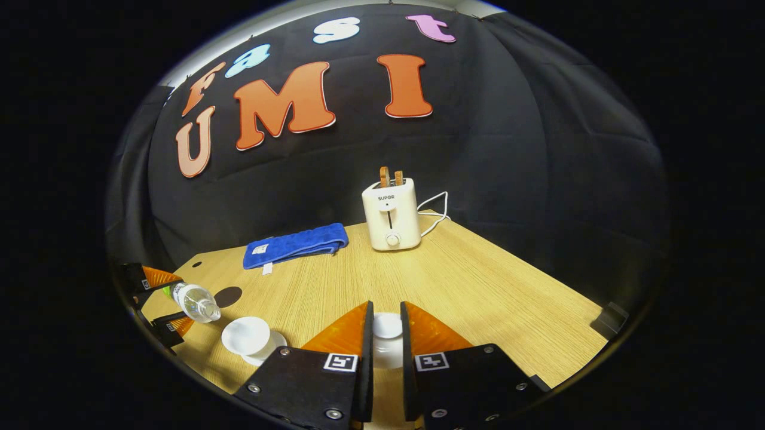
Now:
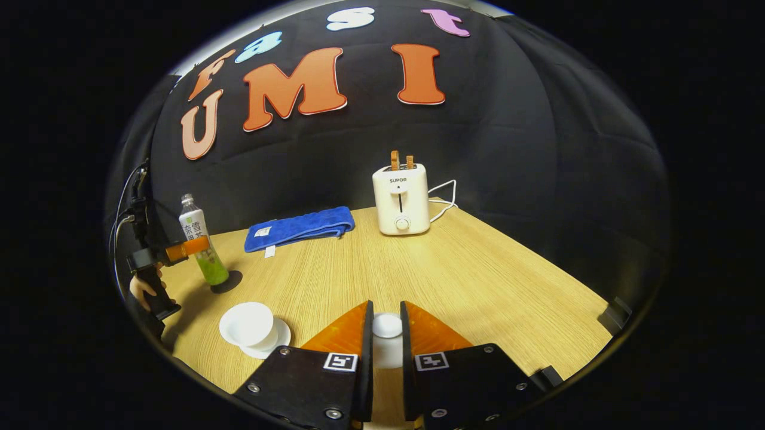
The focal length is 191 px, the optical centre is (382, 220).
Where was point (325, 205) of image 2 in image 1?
[319, 223]
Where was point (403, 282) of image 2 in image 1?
[393, 297]
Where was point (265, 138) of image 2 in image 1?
[258, 157]
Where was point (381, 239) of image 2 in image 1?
[373, 254]
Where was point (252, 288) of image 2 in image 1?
[251, 304]
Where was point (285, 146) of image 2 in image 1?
[278, 164]
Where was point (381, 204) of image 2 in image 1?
[371, 221]
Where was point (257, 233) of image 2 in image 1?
[254, 250]
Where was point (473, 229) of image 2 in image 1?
[463, 240]
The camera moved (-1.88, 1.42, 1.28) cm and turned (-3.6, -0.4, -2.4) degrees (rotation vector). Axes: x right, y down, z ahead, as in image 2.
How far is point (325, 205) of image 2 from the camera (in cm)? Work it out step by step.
Match in image 1: (319, 223)
Lens distortion: small
Without the rotation = (319, 223) rotated by (3.6, 0.4, 2.4) degrees = (321, 208)
Shift in x = 321 − 325 = -4 px, too small to triangulate
Depth by eye ≈ 64.5 cm
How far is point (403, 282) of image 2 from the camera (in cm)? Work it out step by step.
Match in image 1: (393, 297)
Lens distortion: too large to triangulate
Depth by eye ≈ 28.6 cm
